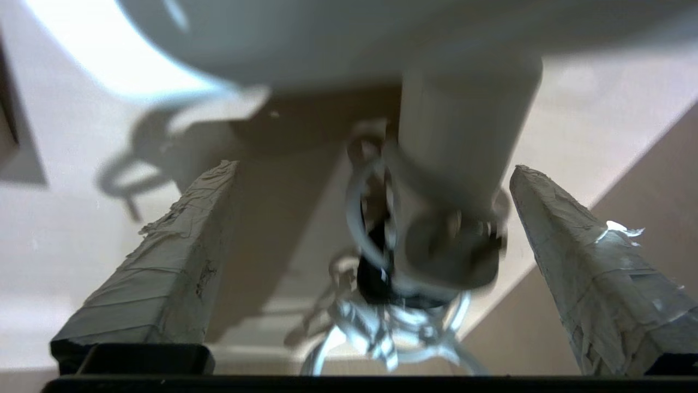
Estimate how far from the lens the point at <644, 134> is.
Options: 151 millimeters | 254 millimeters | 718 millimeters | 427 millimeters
254 millimeters
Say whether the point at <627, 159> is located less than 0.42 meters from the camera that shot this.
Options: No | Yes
Yes
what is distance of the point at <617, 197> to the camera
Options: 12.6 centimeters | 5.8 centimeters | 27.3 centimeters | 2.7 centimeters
27.3 centimeters
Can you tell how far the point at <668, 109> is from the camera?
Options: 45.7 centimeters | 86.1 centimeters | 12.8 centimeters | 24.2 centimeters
24.2 centimeters
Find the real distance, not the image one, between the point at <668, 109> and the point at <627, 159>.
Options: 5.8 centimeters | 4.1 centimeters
4.1 centimeters
